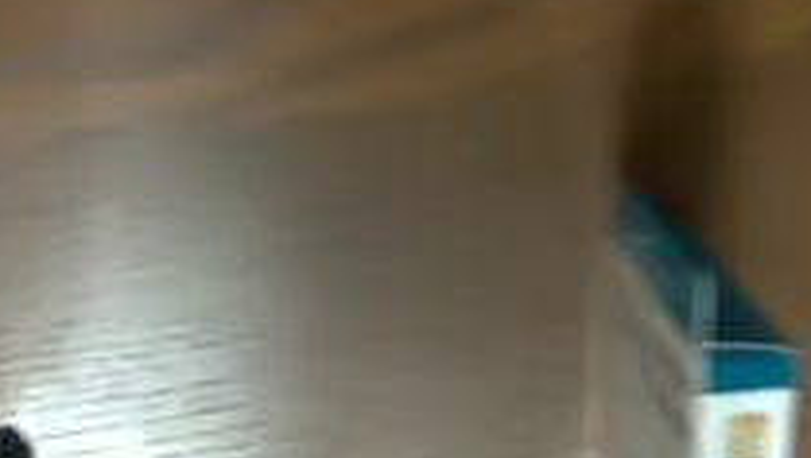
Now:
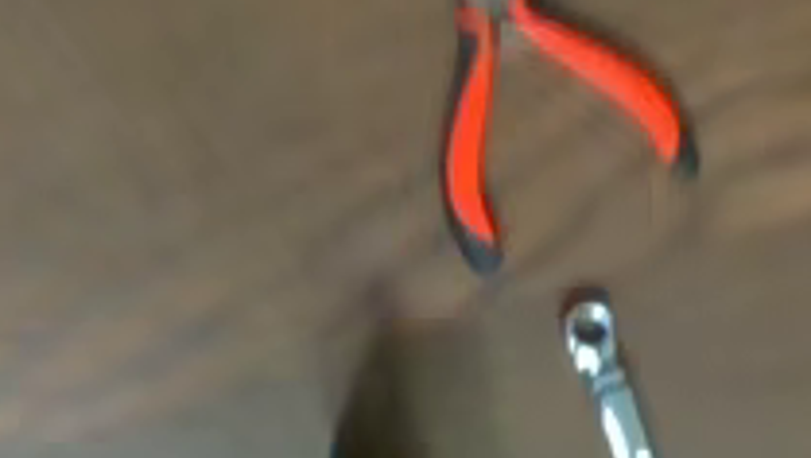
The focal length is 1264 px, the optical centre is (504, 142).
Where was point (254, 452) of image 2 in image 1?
[518, 168]
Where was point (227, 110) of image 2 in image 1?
out of view
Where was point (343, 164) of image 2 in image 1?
out of view
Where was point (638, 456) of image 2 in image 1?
out of view
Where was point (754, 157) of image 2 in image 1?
out of view
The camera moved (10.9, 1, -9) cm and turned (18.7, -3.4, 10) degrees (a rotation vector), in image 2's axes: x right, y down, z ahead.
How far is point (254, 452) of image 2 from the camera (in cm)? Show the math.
Match in image 1: (518, 168)
Lens distortion: small
With the camera's turn undone = (518, 168) rotated by (-18.7, 3.4, -10) degrees = (639, 588)
Disparity in x = 639 - 254 = 385 px
Pixels from centre = 639 - 504 = 135 px
Depth = (focal length * move right - pixels from centre * move ahead) / disparity = (1264 * 10.9 - 135 * (-9)) / 385 = (13777.6 - (-1215)) / 385 = 14992.6 / 385 = 38.9 cm
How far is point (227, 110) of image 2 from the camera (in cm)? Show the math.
Match in image 1: out of view, so can't triangulate
Estimated depth ~ 39.7 cm
